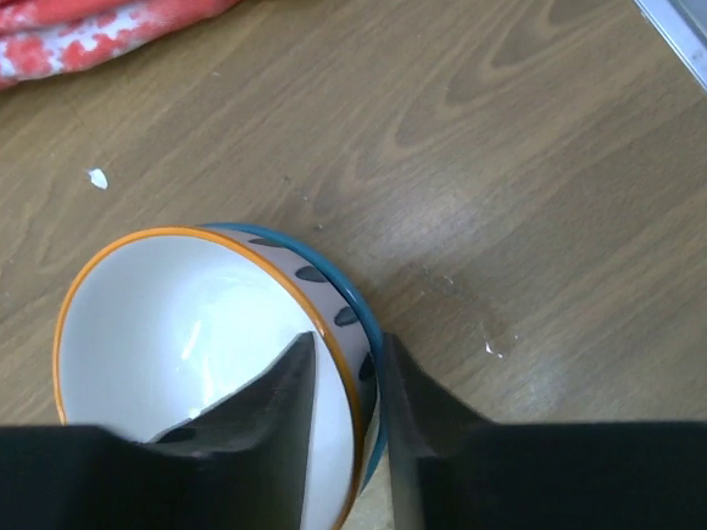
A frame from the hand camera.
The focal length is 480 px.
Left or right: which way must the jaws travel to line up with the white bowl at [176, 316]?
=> Left.
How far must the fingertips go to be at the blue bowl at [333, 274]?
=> 2.4 cm.
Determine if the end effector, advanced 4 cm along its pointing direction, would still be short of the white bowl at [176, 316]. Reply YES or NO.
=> NO.
